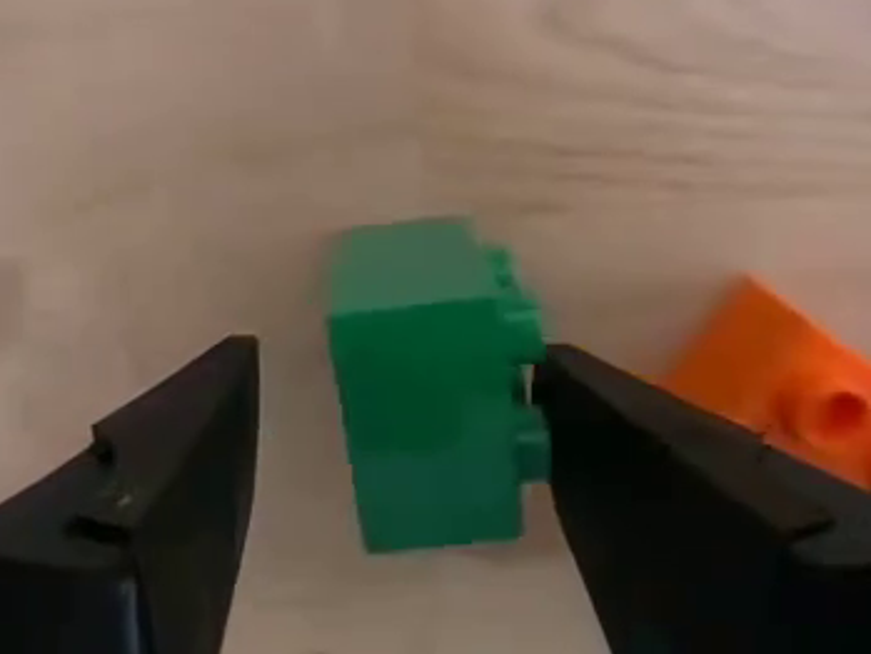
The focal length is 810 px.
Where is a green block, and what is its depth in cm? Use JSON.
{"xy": [437, 338], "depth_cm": 9.1}
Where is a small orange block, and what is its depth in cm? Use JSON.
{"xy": [764, 373], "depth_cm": 11.1}
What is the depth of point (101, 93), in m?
0.116
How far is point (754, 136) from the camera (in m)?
0.114
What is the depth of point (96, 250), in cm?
12.4
